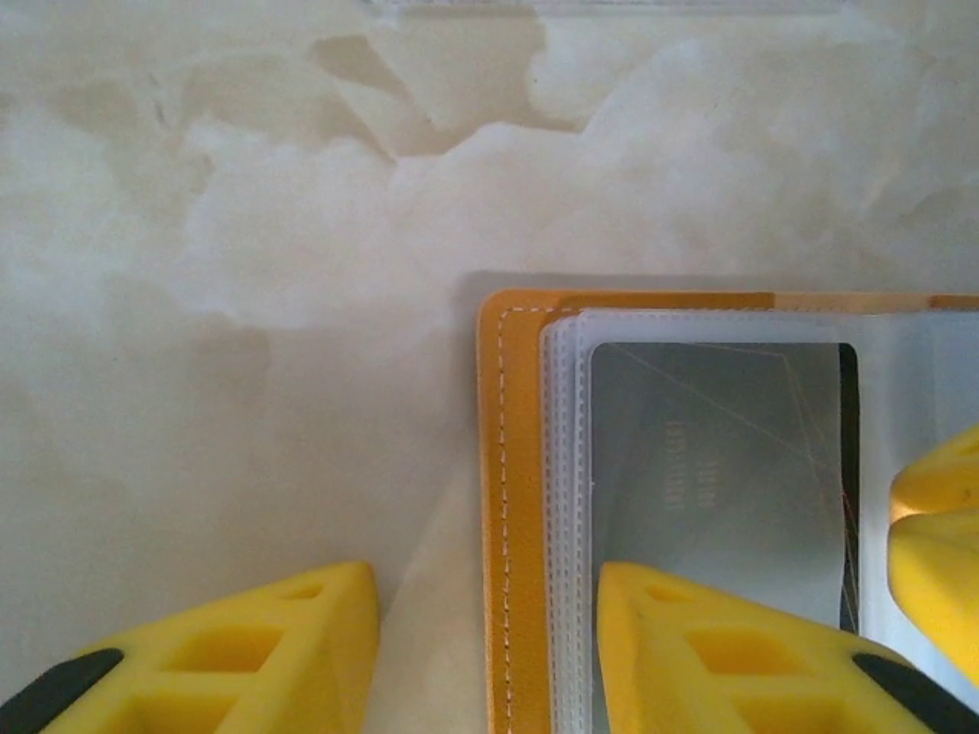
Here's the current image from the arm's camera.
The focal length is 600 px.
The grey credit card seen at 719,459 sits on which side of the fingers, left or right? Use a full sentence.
With respect to the fingers, the grey credit card seen at 719,459 is located on the right.
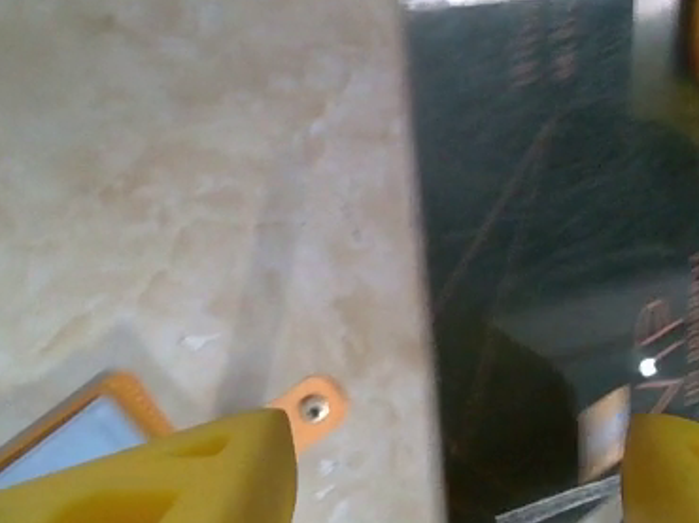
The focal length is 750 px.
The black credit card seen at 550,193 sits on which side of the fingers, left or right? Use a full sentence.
With respect to the fingers, the black credit card seen at 550,193 is located on the right.
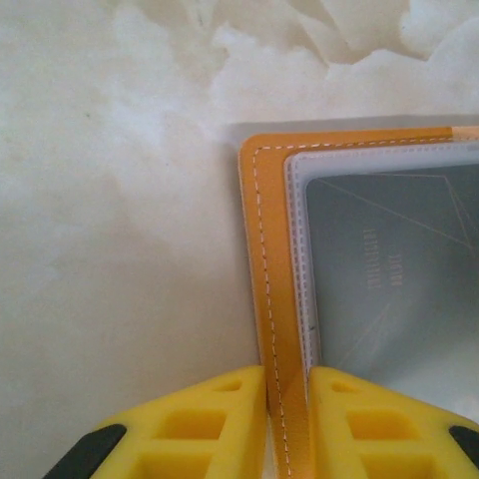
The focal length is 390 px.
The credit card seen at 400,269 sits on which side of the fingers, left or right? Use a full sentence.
With respect to the fingers, the credit card seen at 400,269 is located on the right.
